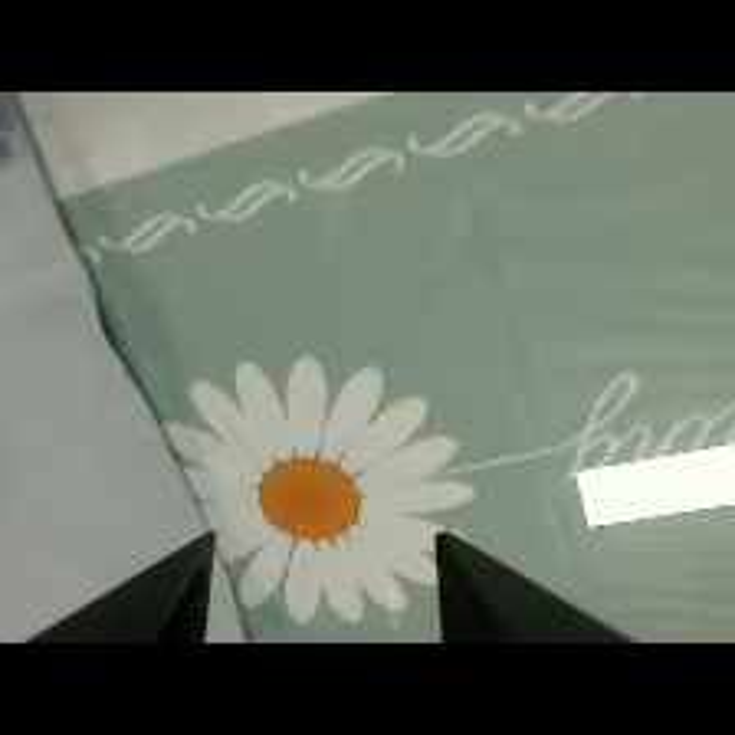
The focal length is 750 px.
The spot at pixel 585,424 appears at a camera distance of 26.3cm.
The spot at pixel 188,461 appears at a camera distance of 28.8cm.
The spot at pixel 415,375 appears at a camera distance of 26.2cm.
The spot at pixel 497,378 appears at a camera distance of 25.9cm.
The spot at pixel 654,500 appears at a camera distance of 27.4cm.
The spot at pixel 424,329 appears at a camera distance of 25.4cm.
